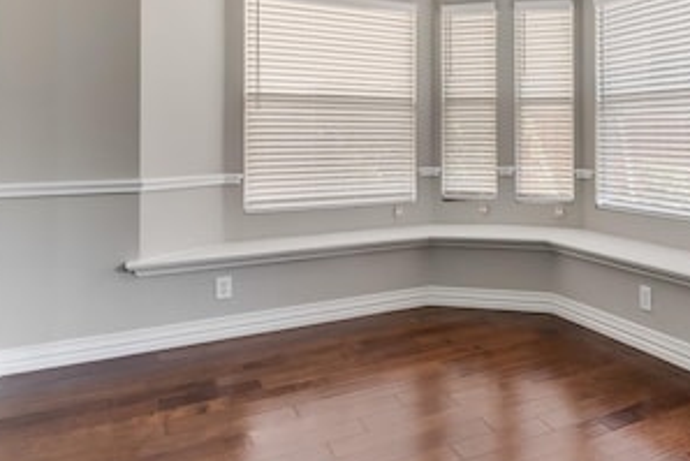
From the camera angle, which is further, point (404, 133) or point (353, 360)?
point (404, 133)

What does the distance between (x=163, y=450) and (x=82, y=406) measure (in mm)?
641

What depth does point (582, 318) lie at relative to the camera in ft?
11.4

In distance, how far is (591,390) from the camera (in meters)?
2.63

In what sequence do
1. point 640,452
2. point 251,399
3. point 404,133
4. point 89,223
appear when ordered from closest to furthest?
point 640,452, point 251,399, point 89,223, point 404,133

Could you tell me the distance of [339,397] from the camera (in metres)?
2.86

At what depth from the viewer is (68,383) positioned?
332 cm

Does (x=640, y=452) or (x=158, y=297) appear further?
(x=158, y=297)

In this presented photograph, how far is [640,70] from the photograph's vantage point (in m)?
3.21

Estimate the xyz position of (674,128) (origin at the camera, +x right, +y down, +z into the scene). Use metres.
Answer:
(1.87, -0.56, 3.03)

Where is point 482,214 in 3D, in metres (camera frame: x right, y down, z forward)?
(0.98, -0.11, 4.13)

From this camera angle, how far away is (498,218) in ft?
13.4

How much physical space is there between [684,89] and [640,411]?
1.74 metres

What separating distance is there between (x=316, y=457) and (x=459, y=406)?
24.4 inches

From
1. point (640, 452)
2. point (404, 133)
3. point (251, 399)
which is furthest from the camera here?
point (404, 133)

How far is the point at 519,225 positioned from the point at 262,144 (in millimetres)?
1761

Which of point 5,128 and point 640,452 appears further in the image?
point 5,128

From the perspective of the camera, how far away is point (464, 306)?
13.1 ft

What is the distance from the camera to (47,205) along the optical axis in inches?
134

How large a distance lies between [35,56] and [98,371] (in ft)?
5.06

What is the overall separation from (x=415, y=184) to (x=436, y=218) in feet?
0.96

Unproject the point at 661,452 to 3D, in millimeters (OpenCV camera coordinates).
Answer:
(1134, 802, 2078)

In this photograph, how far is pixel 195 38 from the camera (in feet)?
12.0
